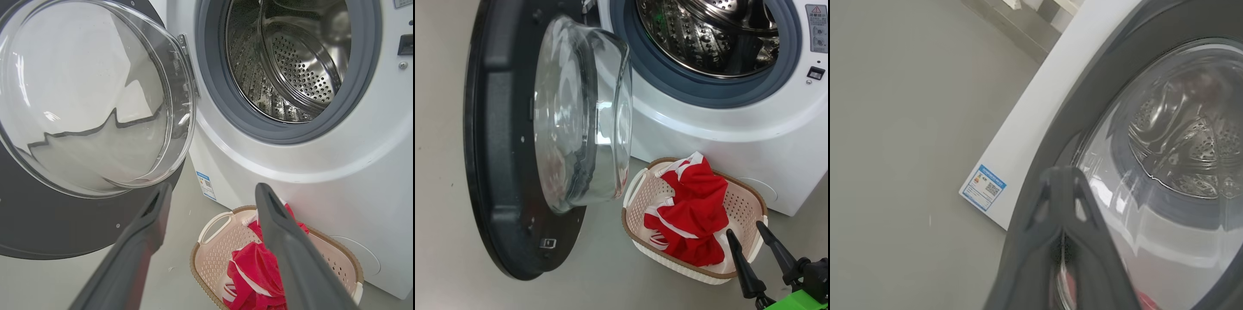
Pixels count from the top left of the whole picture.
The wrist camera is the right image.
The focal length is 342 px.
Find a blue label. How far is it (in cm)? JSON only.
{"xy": [983, 186], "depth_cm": 73.2}
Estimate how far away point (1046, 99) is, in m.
0.59
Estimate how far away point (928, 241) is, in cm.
68.0
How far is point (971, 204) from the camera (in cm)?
79.3
